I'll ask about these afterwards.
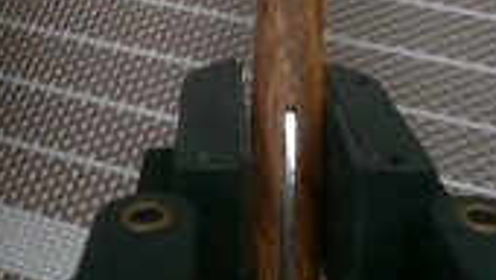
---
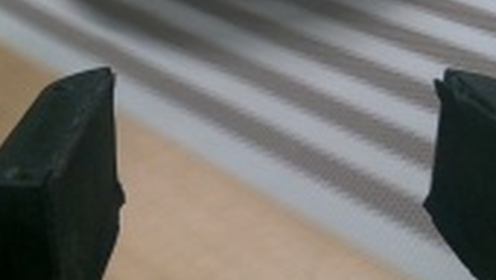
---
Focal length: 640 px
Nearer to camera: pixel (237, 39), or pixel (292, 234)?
pixel (292, 234)
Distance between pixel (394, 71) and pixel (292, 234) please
approximately 7.6 centimeters
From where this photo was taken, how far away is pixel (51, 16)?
approximately 28.5 centimeters
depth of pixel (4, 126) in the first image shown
approximately 12.0 centimeters
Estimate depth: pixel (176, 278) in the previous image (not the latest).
approximately 6.1 centimeters
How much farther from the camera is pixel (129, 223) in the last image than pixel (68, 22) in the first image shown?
8.9 centimeters
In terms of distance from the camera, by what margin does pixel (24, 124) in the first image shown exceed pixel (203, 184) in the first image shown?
approximately 4.6 centimeters
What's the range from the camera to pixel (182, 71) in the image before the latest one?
approximately 12.4 centimeters
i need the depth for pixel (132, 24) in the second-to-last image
approximately 12.8 centimeters
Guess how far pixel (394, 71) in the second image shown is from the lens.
approximately 23.9 centimeters
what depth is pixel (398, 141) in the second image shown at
approximately 22.1 centimeters
